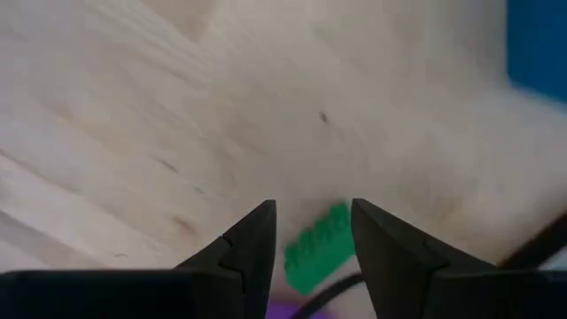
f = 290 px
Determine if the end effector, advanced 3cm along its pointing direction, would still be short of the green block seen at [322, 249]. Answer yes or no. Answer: Yes.
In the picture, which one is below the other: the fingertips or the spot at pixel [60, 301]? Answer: The spot at pixel [60, 301].
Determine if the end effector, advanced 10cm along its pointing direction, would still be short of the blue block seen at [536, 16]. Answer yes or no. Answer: No.
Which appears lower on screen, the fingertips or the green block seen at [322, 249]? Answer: The green block seen at [322, 249].
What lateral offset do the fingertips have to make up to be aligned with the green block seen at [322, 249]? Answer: 1.4cm to the right.
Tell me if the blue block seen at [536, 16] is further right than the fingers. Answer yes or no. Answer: Yes.
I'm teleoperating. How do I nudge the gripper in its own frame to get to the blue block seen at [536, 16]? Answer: 11.7cm to the right, then 7.4cm up, then 6.5cm forward.
